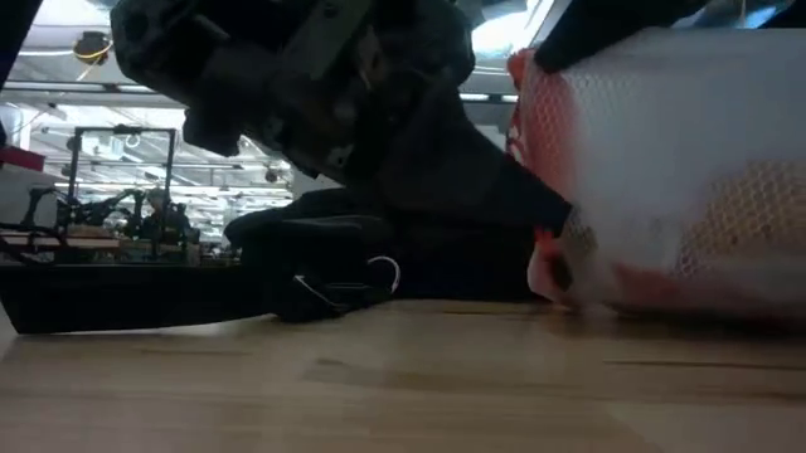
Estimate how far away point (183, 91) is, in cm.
25.8
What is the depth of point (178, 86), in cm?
25.2
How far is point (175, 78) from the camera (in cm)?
24.5
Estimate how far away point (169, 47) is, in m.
0.240
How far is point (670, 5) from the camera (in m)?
0.158
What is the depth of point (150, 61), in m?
0.241
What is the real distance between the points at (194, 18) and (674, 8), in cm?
25.0
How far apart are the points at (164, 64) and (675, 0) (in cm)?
25.7
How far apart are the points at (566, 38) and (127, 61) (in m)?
0.244
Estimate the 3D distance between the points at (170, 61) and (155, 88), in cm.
2.4
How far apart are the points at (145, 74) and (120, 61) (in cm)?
1.9
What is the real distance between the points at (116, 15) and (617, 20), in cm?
28.0
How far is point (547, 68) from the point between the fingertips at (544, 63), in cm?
0.5
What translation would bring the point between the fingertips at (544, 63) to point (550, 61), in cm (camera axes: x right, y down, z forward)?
0.1, 0.1, -0.5
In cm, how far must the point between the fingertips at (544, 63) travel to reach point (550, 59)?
0.5
